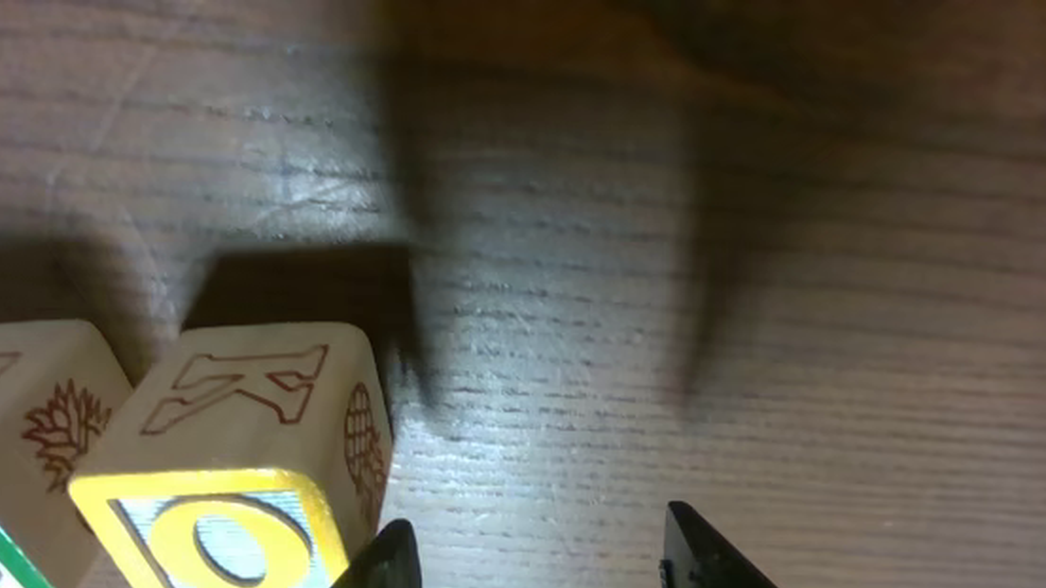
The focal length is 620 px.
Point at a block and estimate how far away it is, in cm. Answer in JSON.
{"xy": [229, 492], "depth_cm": 7.2}
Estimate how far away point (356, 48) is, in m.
0.07
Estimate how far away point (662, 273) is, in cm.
9.1
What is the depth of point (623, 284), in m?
0.09
